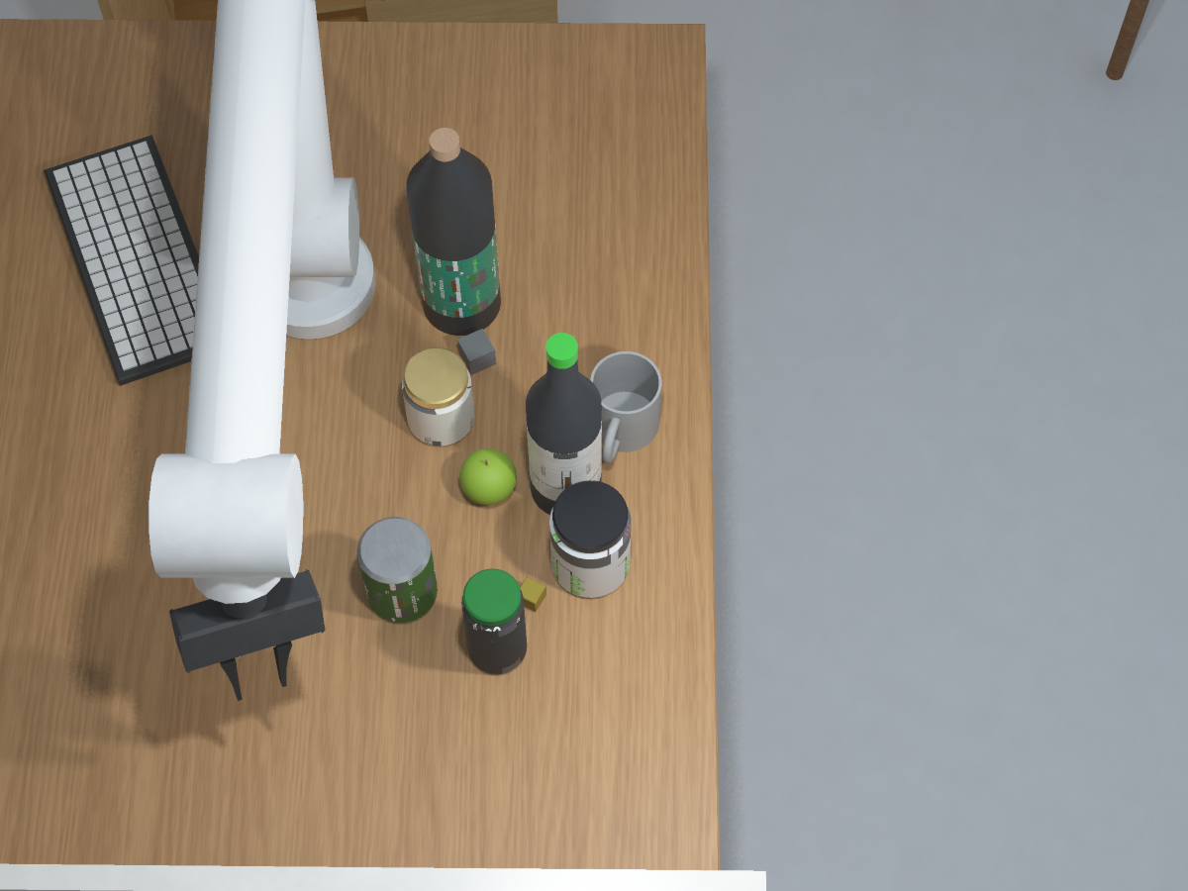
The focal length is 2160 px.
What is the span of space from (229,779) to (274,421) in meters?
0.46

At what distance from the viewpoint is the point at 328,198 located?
227.5 centimetres

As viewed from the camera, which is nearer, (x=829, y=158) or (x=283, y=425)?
(x=283, y=425)

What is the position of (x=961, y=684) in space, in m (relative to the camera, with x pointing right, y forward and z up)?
(0.518, 3.048, -0.337)

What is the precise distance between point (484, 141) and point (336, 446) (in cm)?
42.9

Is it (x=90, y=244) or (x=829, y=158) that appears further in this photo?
(x=829, y=158)

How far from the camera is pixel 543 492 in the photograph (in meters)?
2.26

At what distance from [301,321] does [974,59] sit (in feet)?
5.20

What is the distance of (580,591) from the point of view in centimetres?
224.2

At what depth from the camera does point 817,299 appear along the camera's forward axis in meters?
3.34

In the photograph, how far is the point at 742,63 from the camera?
3543 millimetres

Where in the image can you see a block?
(476, 351)

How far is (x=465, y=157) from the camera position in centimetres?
217.8

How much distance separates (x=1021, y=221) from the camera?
11.164ft

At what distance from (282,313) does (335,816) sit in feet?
1.75

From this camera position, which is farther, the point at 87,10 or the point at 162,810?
the point at 87,10

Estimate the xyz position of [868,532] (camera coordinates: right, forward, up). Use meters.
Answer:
(0.401, 3.156, -0.126)

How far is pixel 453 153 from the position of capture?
214.9 cm
